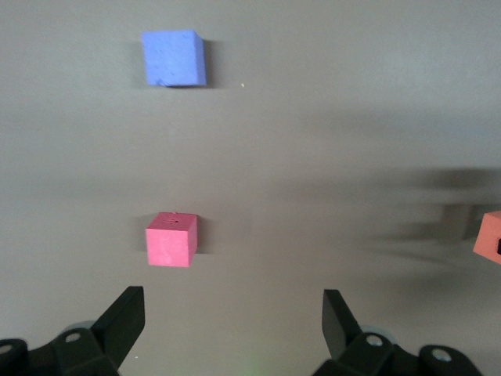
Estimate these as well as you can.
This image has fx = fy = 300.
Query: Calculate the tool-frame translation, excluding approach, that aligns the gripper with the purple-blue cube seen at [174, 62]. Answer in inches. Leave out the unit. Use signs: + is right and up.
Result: -3.2, 7.7
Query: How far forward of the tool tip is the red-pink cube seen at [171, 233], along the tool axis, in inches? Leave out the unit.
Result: 10.2
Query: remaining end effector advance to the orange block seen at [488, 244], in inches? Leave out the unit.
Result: 9.4
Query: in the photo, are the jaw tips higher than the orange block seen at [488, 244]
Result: no
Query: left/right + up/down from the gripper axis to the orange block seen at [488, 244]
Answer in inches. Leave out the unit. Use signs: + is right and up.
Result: 12.8, -1.2
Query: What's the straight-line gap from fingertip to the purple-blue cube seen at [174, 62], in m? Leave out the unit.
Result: 0.297
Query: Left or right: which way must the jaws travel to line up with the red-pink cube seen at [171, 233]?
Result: left
